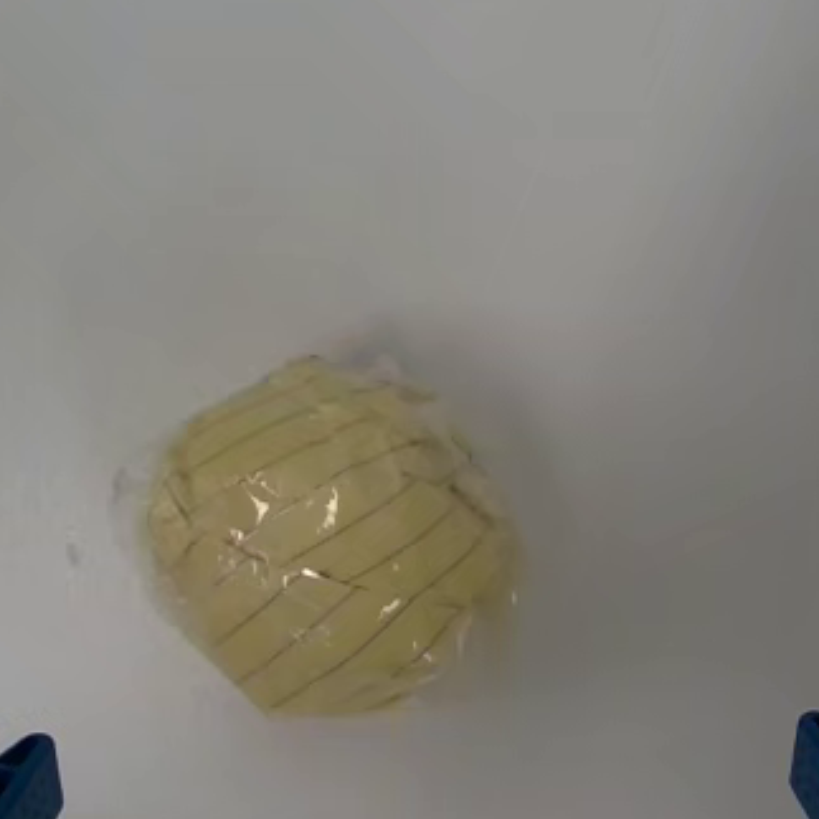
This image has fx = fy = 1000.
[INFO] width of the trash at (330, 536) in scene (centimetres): 6.0
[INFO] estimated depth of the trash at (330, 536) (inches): 6.5
